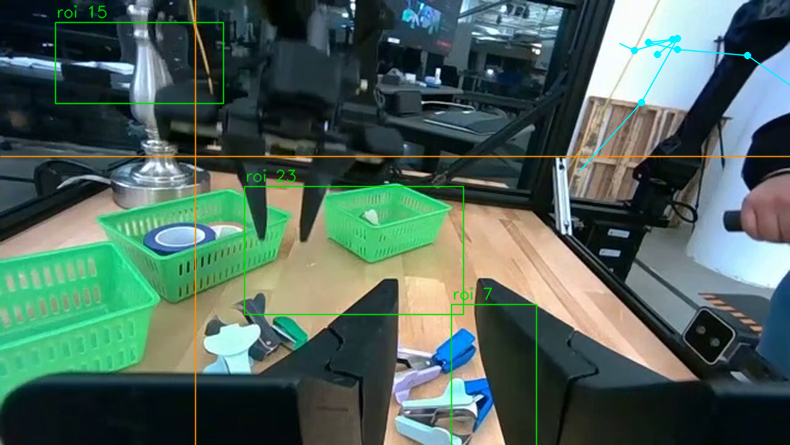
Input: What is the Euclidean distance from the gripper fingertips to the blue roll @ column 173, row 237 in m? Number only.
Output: 0.373
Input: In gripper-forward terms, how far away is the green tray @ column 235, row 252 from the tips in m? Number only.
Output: 0.284
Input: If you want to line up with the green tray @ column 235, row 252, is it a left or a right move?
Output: left
